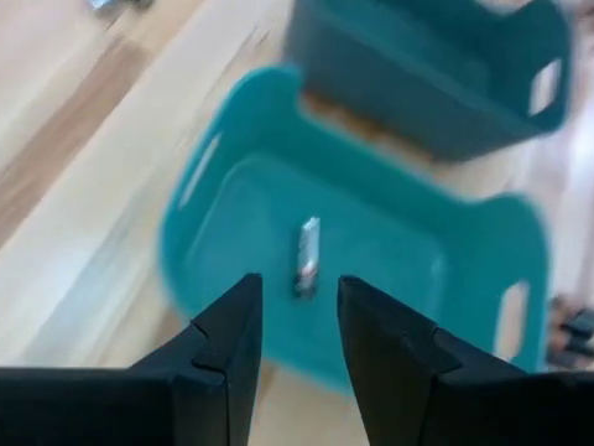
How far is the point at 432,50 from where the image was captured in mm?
365

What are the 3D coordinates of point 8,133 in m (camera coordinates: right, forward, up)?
(-0.174, 0.227, 0.054)

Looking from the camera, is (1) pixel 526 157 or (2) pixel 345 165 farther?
(1) pixel 526 157

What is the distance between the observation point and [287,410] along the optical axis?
239 mm

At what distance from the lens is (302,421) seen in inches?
9.46

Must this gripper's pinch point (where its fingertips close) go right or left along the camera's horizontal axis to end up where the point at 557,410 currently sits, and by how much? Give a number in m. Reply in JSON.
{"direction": "right", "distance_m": 0.023}

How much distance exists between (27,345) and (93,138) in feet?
0.42

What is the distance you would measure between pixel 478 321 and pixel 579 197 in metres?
0.21

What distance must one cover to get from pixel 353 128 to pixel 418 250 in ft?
0.34

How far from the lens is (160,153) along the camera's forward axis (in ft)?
0.84

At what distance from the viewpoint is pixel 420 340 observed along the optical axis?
7.0 centimetres

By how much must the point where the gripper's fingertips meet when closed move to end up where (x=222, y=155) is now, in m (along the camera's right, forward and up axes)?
(-0.048, 0.139, 0.062)

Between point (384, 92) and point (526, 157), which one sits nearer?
point (384, 92)

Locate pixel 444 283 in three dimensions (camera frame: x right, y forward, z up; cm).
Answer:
(10.3, 28.9, -4.2)

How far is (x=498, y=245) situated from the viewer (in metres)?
0.26

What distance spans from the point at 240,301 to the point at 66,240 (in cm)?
18.4

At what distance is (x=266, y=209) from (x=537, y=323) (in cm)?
16.5

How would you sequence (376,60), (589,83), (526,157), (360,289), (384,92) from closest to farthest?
1. (360,289)
2. (376,60)
3. (384,92)
4. (526,157)
5. (589,83)

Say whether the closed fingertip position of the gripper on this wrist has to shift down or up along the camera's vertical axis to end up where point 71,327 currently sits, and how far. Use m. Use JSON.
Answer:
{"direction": "down", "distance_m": 0.038}

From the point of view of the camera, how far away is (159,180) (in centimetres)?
25.1

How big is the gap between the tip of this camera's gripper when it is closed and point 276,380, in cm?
15.3

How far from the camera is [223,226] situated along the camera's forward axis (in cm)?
25.3

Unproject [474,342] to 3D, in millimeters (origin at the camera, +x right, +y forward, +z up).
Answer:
(104, 244, -70)

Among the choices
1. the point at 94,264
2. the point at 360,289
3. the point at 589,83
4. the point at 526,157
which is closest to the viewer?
the point at 360,289

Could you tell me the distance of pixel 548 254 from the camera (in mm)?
233

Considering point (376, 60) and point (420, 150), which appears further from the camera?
point (420, 150)

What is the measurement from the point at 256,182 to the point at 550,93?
0.794 ft
